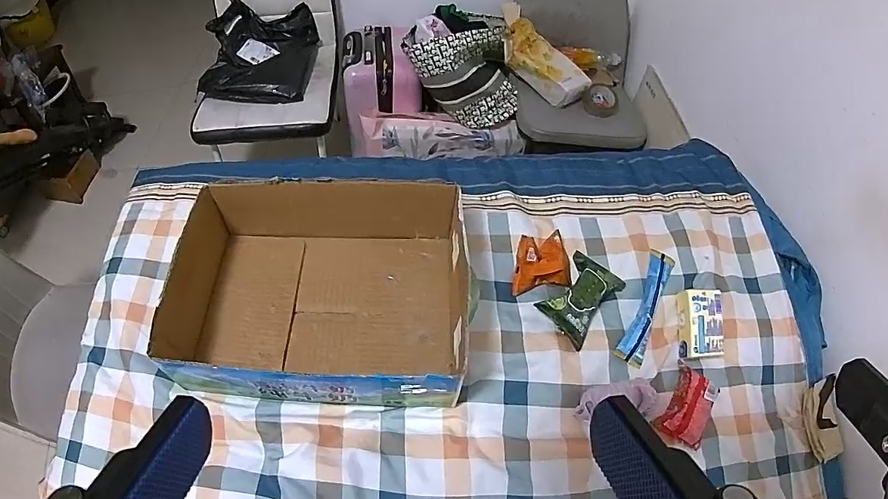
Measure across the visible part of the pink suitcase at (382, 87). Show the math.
Actual size ≈ 22.4 cm
Endpoints: (345, 93), (420, 82)
Size in the image = √((420 - 345)² + (93 - 82)²) = 76 px
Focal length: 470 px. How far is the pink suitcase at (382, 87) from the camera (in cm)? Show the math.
Depth = focal length × actual size / size in the image = 470 × 22.4 / 76 = 138.5 cm
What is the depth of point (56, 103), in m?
1.68
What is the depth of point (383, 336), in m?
0.57
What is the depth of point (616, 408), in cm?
10.5
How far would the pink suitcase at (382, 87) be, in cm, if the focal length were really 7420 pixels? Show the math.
Depth = focal length × actual size / size in the image = 7420 × 22.4 / 76 = 2186.9 cm
